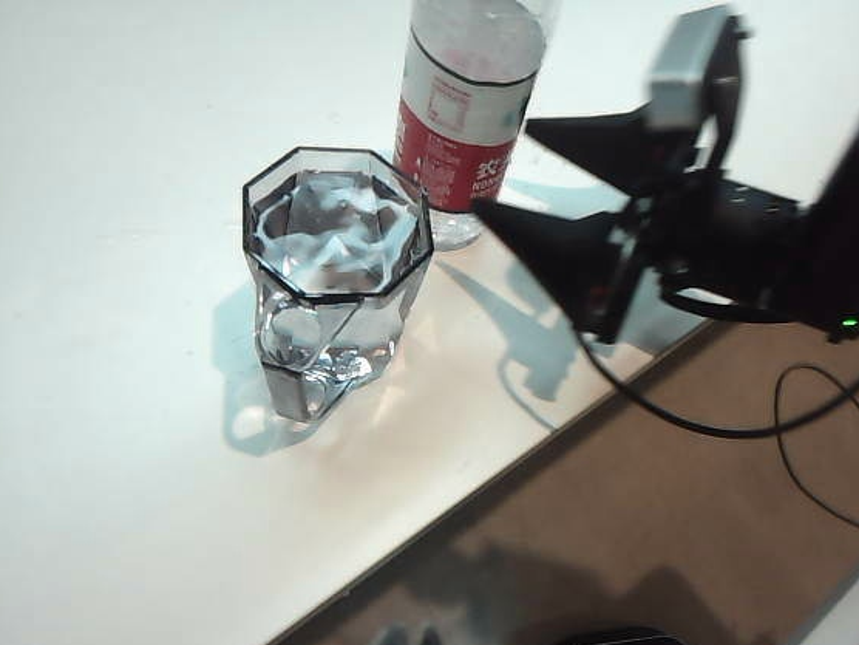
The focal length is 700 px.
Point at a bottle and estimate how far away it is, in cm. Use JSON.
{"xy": [475, 53], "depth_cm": 30.6}
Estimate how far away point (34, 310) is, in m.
0.359
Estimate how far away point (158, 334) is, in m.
0.366
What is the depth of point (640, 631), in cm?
90.8
